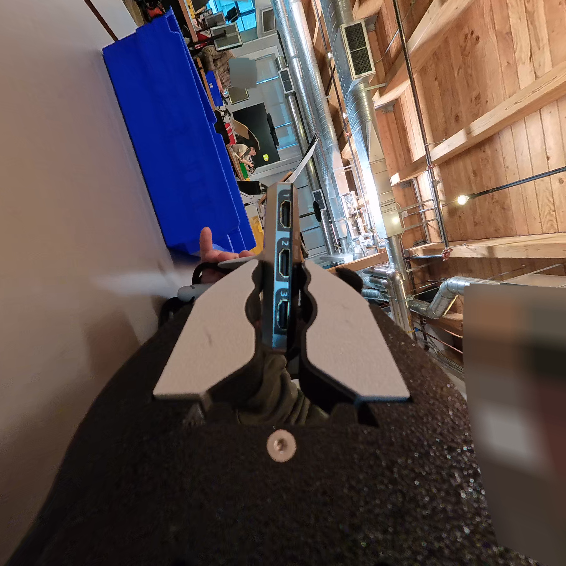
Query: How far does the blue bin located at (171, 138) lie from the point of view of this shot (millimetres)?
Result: 301 mm
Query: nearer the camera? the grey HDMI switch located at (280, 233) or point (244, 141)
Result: The grey HDMI switch located at (280, 233)
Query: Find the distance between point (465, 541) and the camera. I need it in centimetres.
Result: 3.8 cm
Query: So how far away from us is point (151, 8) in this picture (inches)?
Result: 150.7 in
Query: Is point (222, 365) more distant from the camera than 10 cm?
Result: No
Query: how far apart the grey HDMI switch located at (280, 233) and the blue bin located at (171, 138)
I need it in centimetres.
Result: 27.5 cm
